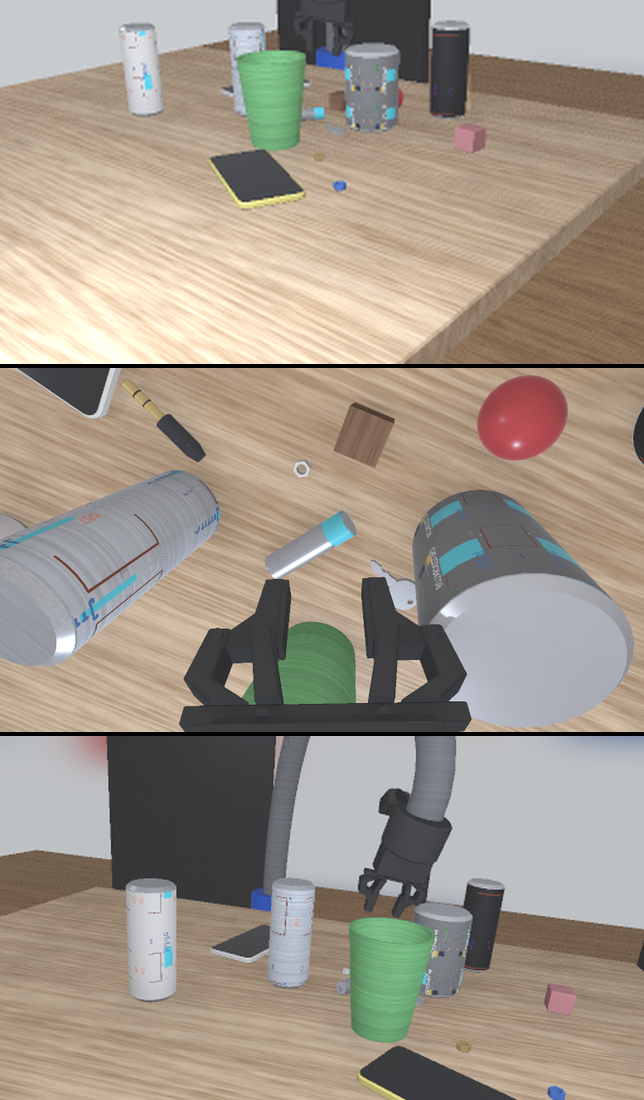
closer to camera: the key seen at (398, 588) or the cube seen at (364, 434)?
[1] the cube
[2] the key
[1]
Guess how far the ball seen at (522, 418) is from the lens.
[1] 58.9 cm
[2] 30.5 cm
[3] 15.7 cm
[3]
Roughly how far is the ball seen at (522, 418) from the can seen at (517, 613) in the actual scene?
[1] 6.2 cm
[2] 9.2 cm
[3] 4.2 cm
[2]
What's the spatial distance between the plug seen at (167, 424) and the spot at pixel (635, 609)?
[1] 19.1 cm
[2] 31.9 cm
[2]
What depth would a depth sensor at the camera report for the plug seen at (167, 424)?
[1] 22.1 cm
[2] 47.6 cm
[1]
